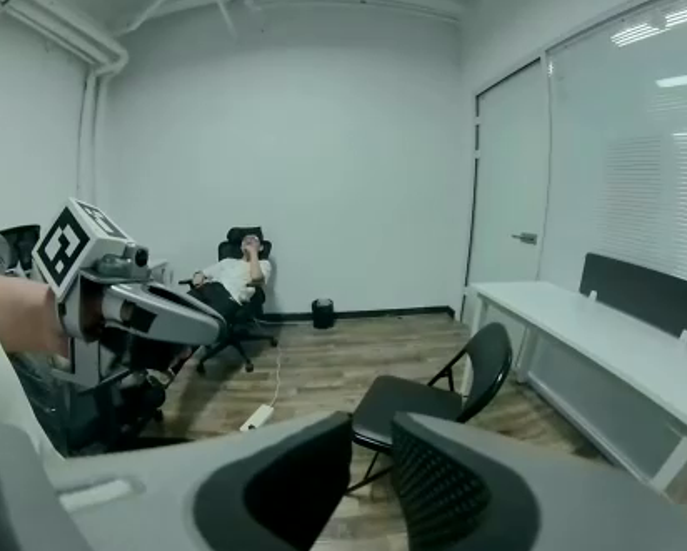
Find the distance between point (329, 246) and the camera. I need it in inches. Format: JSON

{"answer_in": 97.1}

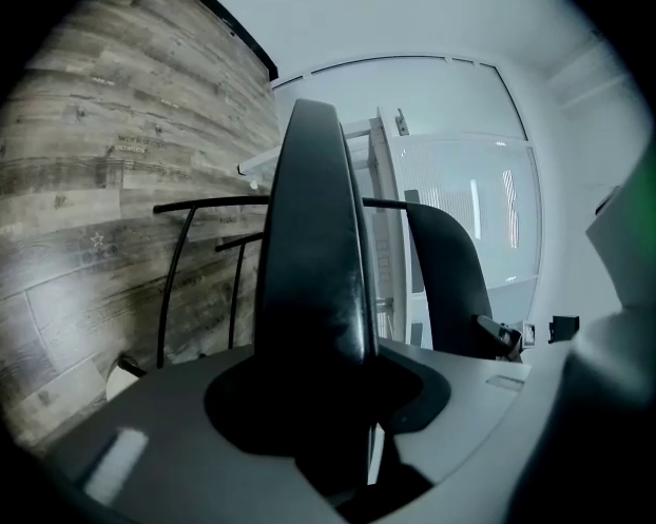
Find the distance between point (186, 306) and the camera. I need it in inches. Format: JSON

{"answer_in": 16.8}

